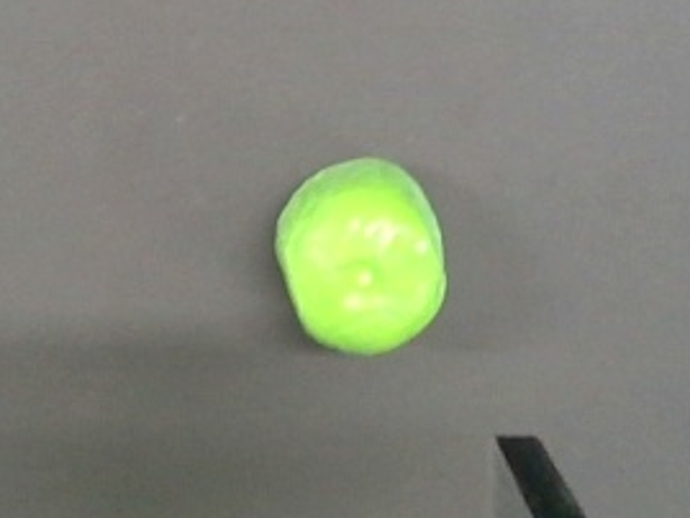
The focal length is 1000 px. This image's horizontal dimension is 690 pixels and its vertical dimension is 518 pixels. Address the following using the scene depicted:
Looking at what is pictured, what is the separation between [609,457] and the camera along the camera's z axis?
0.46 m

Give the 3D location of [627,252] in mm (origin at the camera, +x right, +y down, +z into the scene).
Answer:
(119, -4, 438)

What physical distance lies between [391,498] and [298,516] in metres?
0.04

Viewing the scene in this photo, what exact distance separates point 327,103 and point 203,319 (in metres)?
0.11

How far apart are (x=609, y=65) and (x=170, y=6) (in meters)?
0.18

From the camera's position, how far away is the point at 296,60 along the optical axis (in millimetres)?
413

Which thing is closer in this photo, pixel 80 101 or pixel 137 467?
pixel 80 101

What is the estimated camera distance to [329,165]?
0.42 metres

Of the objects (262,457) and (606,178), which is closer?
(606,178)

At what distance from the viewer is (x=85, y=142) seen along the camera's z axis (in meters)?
0.42

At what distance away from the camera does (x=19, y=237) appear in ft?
1.41

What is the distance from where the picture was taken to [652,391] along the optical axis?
0.46m

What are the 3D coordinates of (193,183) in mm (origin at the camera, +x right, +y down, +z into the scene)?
(-66, -33, 425)

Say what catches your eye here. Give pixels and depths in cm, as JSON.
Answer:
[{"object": "apple", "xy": [365, 252], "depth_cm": 36.9}]

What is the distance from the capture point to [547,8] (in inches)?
16.14

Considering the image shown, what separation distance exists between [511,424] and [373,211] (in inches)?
5.46

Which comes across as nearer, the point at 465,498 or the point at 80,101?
the point at 80,101

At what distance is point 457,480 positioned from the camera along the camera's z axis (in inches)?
18.28
